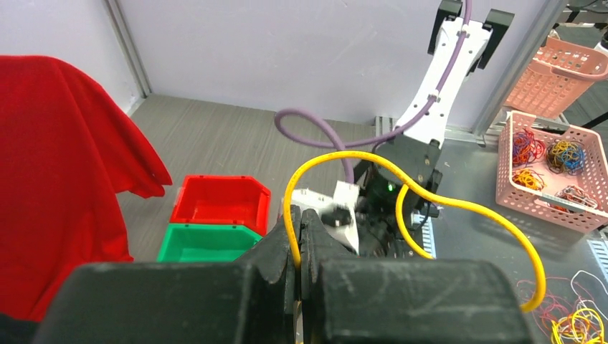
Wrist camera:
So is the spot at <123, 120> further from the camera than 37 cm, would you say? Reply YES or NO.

YES

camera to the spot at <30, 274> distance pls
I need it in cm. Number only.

48

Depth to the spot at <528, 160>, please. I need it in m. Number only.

0.79

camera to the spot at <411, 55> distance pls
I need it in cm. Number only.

77

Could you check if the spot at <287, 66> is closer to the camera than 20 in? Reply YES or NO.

NO

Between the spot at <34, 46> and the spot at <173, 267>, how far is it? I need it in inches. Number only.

33

